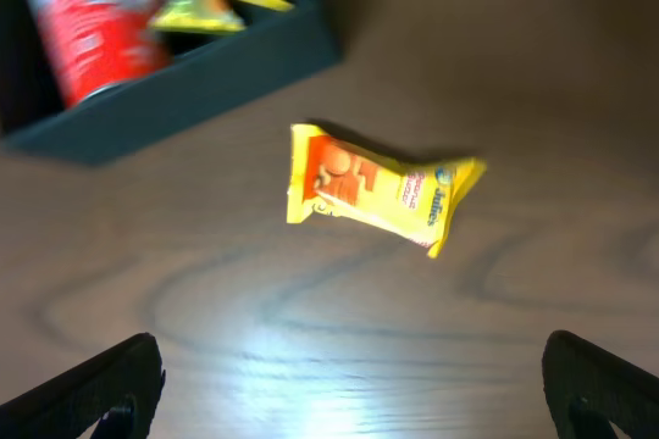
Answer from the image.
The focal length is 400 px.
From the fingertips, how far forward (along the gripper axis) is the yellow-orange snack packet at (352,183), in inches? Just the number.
6.1

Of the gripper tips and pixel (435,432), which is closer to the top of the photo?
the gripper tips

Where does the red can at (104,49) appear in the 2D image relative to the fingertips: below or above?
above

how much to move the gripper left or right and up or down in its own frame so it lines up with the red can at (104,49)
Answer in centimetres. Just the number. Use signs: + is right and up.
[-14.1, 6.5]

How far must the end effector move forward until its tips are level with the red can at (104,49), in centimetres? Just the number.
17.3

